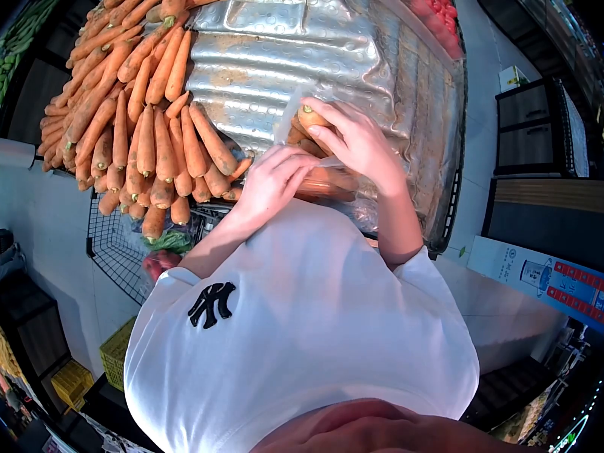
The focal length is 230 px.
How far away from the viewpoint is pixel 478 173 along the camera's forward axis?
1.70m

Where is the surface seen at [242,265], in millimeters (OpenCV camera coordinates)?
(-72, 48, 272)

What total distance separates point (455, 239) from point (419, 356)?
198.2 centimetres

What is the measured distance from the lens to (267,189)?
30.7 centimetres

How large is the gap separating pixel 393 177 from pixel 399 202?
1.71 inches

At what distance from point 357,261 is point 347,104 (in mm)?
230

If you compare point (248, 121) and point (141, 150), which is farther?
point (248, 121)

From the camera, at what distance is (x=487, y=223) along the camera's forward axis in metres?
1.70

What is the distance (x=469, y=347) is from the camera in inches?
8.49

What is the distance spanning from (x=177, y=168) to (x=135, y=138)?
0.14 meters

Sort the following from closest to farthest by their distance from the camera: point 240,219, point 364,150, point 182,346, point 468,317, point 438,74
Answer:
point 182,346, point 364,150, point 240,219, point 438,74, point 468,317

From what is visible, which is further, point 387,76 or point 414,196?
point 414,196

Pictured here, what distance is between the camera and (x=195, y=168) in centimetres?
47.2

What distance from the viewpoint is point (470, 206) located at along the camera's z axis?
1.73 metres

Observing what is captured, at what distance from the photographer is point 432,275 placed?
1.136ft

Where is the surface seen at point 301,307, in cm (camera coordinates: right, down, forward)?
(0.0, 8.5, 23.5)

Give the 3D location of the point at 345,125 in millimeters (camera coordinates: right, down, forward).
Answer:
(56, -129, 275)

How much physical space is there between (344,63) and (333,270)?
42.8 centimetres

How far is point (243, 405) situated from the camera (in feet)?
0.46

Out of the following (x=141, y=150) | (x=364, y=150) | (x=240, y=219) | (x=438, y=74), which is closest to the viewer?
(x=364, y=150)

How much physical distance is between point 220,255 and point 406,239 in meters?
0.31

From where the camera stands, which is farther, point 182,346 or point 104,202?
point 104,202

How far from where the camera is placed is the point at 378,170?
0.988 ft
